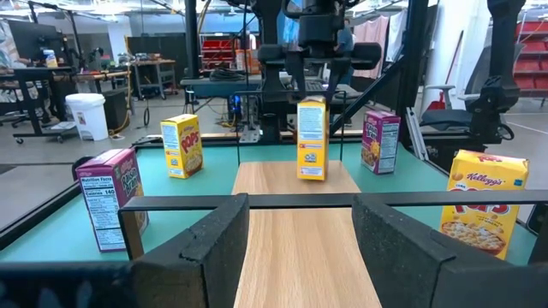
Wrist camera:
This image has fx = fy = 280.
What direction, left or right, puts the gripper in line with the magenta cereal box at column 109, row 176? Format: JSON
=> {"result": "left"}
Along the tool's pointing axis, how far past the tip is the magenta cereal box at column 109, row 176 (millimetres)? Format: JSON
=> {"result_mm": 208}
